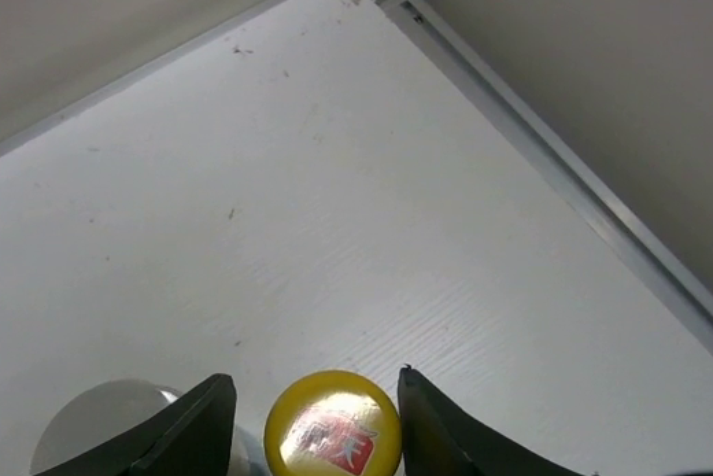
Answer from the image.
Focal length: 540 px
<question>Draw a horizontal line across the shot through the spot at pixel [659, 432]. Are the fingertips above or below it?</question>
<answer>above</answer>
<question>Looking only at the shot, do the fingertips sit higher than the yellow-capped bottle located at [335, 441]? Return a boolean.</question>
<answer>true</answer>
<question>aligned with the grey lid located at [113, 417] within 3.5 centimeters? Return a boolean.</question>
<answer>false</answer>
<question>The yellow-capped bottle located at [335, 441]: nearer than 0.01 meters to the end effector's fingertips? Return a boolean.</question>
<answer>false</answer>
